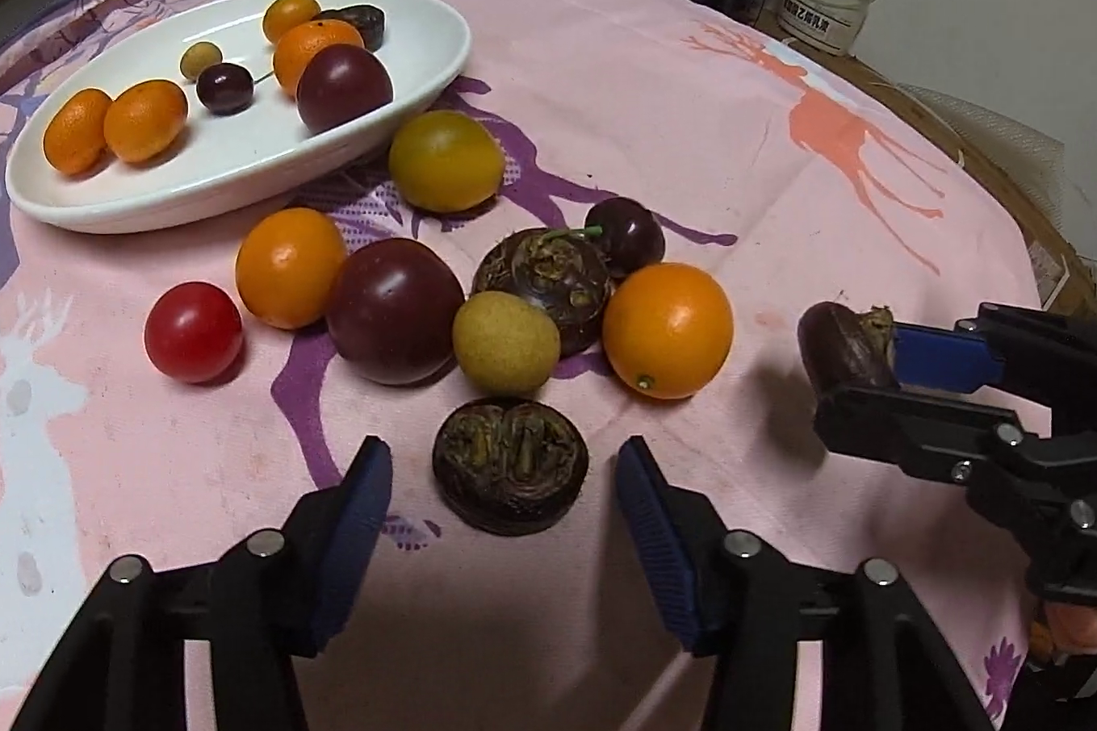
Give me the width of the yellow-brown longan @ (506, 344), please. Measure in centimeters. I'd estimate 2.5cm.
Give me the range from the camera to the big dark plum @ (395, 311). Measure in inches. Roughly 4.7in.
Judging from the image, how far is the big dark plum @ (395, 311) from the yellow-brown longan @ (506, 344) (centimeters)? Looks like 2.8cm.
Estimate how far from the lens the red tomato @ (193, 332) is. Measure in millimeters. Depth: 117mm.
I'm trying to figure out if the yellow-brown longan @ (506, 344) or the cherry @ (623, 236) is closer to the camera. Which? Closer: the yellow-brown longan
